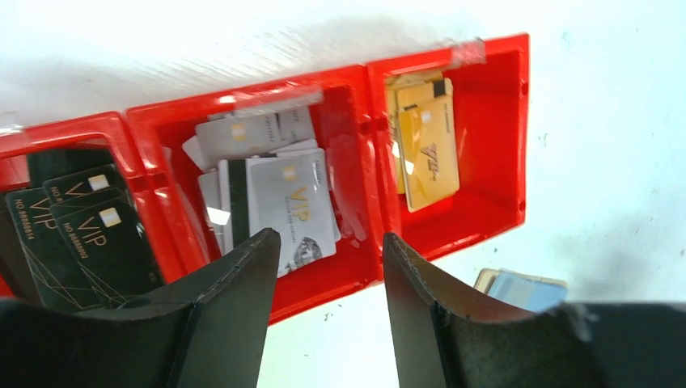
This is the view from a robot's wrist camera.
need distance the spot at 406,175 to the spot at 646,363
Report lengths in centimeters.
26.7
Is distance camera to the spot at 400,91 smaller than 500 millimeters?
Yes.
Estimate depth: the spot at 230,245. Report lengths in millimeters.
252
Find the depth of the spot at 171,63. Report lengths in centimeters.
22.4
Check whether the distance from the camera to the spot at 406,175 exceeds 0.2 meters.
Yes.
